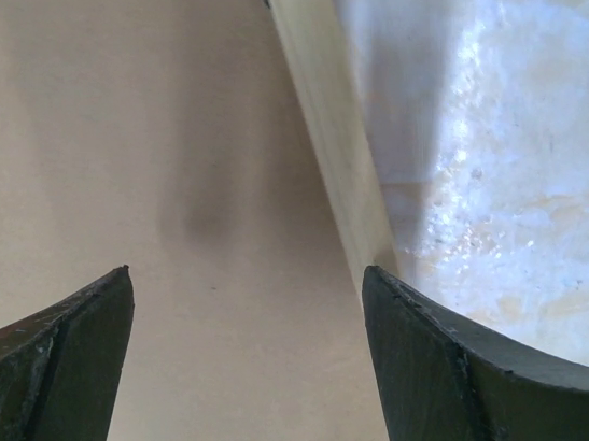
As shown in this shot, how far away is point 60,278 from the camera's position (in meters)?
0.19

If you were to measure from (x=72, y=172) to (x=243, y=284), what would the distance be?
0.08 metres

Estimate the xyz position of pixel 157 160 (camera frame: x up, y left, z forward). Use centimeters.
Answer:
(2.1, 4.9, 16.3)

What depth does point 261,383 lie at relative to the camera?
20.3cm

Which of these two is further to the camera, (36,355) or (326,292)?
(326,292)

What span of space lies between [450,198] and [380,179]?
2.4cm

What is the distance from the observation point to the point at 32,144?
6.49 inches

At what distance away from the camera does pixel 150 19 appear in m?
0.14

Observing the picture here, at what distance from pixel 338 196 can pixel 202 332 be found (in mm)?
85

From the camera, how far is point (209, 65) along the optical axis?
146 mm

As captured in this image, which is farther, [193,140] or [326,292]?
[326,292]

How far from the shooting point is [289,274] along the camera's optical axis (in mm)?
178

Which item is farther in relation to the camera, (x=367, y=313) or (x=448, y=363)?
(x=367, y=313)

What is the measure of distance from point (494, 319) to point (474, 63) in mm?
92

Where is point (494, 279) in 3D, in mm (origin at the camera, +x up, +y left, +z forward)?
(-20, -70, 168)

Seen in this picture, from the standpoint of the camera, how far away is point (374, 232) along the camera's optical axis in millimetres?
163

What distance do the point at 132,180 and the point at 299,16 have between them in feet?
0.27

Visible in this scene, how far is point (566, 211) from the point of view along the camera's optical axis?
0.15 meters

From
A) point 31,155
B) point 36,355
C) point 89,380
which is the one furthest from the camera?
point 31,155

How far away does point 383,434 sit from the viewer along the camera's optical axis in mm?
205

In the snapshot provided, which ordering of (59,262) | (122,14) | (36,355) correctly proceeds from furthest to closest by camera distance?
(59,262) > (122,14) > (36,355)

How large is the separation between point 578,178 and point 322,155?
79mm

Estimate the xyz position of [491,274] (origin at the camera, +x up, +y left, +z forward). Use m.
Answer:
(-0.019, -0.068, 0.167)
